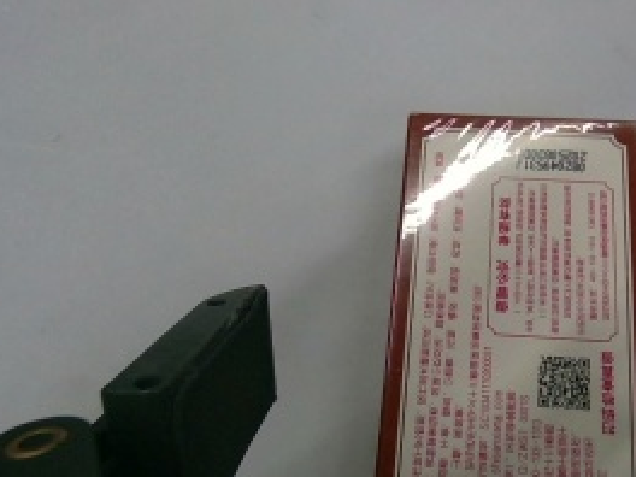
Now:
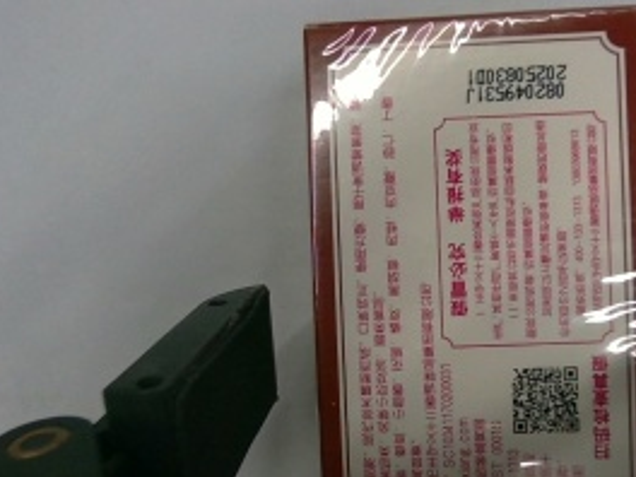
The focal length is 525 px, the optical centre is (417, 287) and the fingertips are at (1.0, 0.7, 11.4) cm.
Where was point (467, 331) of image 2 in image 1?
[507, 323]
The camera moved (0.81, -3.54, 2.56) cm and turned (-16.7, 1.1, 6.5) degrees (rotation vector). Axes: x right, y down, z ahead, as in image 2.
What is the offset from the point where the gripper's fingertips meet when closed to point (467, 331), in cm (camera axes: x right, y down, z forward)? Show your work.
In image 1: (507, 323)
Lens distortion: small
With the camera's turn undone = (507, 323) rotated by (16.7, -1.1, -6.5) degrees = (493, 158)
Disparity in y = 158 - 331 = -173 px
Pixels from centre = 158 - 287 = -129 px
Depth = (focal length * move down - pixels from centre * move ahead) / disparity = (525 * (-3.54) - (-129) * 2.56) / (-173) = (-1858.5 - (-330.24)) / (-173) = -1528.26 / (-173) = 8.8 cm
Right of the camera = (x - centre x) * depth / focal length = (467 - 417) * 8.8 / 525 = 0.8 cm
Down from the camera = (y - centre y) * depth / focal length = (331 - 287) * 8.8 / 525 = 0.7 cm
Offset = (right, down, depth) - fingertips = (0.8, 0.7, 8.8) - (1.0, 0.7, 11.4) = (-0.2, 0.0, -2.6) cm
Would the fingertips close on that exact spot? yes
